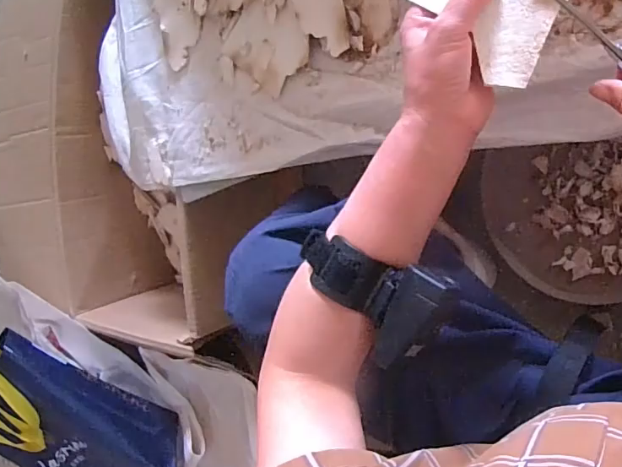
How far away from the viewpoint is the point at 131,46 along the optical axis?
0.668m

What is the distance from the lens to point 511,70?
28.3cm

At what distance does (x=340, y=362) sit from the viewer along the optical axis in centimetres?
33.3

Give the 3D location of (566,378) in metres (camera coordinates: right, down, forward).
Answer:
(0.207, 0.122, 0.378)

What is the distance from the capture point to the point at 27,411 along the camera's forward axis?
695 mm

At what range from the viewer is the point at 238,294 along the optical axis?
0.403m

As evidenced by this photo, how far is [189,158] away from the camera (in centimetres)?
63.1

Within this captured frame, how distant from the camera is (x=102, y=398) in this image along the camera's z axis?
0.739 m

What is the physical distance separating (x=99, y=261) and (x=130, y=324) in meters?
0.194

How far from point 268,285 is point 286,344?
6.4 centimetres

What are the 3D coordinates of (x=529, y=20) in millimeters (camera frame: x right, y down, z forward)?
(124, -132, 275)

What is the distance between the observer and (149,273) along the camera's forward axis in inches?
39.78

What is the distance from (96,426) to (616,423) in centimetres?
73.3

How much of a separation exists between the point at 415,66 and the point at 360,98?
0.619ft

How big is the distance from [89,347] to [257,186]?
46.0 centimetres

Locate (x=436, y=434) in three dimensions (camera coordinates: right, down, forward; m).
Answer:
(0.094, 0.160, 0.383)

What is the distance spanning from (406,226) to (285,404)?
0.138m

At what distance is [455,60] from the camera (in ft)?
0.937
